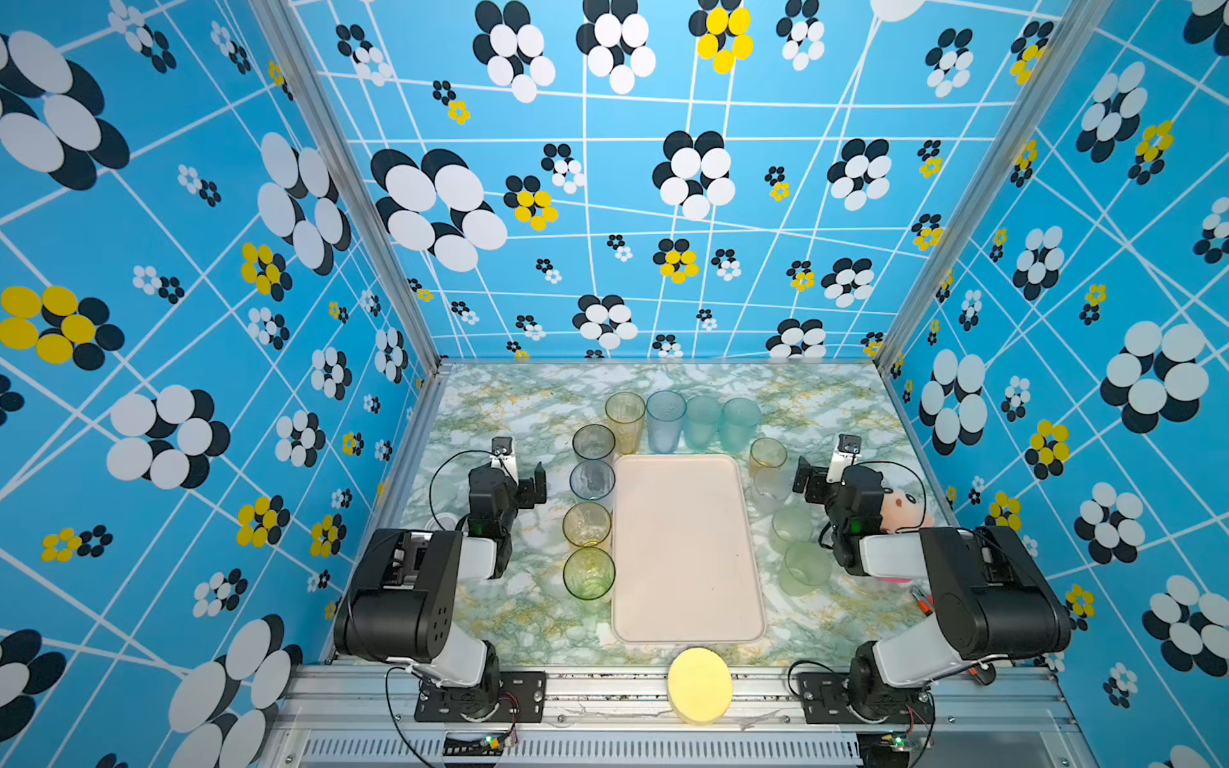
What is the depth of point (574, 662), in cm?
78.9
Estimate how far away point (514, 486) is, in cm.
85.3
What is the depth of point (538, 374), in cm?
121.4
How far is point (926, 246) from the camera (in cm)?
100.7
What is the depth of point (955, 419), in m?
0.994
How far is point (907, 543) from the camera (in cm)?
59.1
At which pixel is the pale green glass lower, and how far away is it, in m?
(804, 566), 0.888 m
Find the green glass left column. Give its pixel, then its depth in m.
(589, 575), 0.844 m
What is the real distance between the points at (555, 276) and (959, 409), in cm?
93.0
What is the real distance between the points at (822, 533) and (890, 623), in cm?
18.9
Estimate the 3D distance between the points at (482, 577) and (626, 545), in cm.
31.8
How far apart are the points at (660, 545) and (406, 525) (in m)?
0.511
